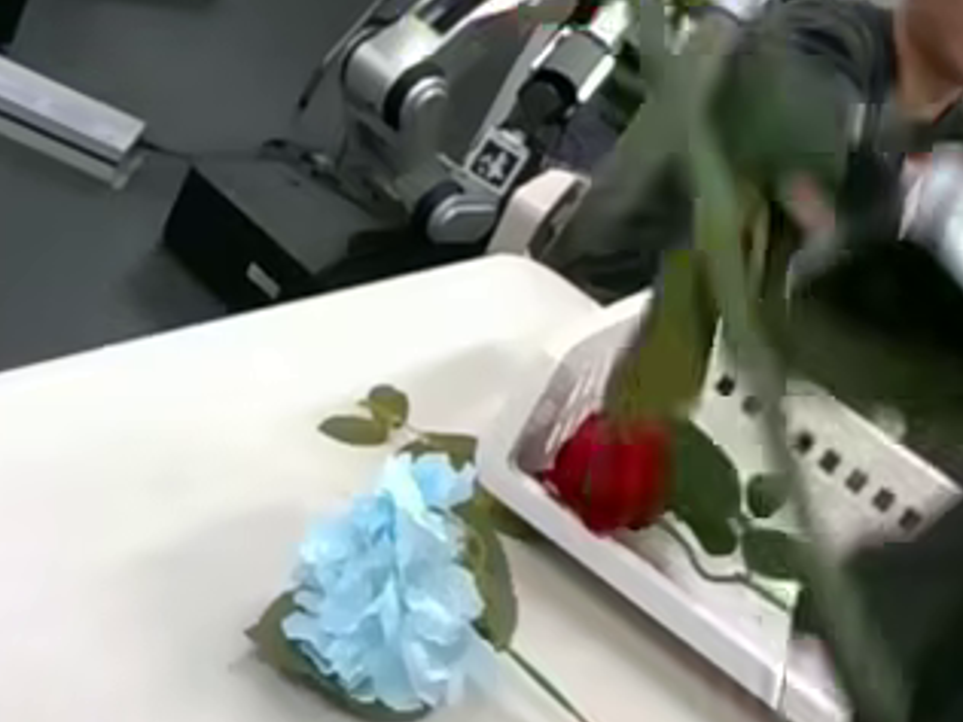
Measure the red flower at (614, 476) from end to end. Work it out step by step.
Real size ≈ 7.2 cm
Edges: (554, 468), (669, 484)
Size in pixels = √((669 − 554)² + (484 − 468)²) = 116 px
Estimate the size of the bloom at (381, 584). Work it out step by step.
Real size ≈ 10.1 cm
Edges: (373, 490), (393, 709)
Size in pixels = √((393 − 373)² + (709 − 490)²) = 220 px
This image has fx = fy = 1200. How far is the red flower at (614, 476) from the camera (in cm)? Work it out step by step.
Distance from the camera = focal length × real size / size in pixels = 1200 × 7.2 / 116 = 74.5 cm
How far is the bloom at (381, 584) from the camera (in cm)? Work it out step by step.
Distance from the camera = focal length × real size / size in pixels = 1200 × 10.1 / 220 = 55.1 cm
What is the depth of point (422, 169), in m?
2.324
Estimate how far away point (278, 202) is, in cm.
237.7
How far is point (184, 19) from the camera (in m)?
3.476
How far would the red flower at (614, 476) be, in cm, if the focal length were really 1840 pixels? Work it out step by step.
Distance from the camera = focal length × real size / size in pixels = 1840 × 7.2 / 116 = 114.2 cm
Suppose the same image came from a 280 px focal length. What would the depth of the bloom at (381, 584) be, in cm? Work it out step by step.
Distance from the camera = focal length × real size / size in pixels = 280 × 10.1 / 220 = 12.9 cm
